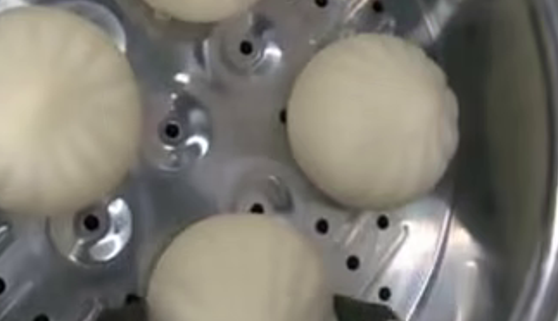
> does the spot at pixel 99,97 sit further than 38 cm away from the lens
True or false?
False.
> What's the depth of the spot at pixel 259,87 in this frame, in centimetres?
25.5 cm.
> whats closer to the camera the spot at pixel 82,183 or the spot at pixel 111,283
The spot at pixel 82,183.
> Distance of the spot at pixel 171,145 from the lens, in centimetres?
24.7 cm.
> the spot at pixel 106,71 or the spot at pixel 325,223 nearer to camera
The spot at pixel 106,71.
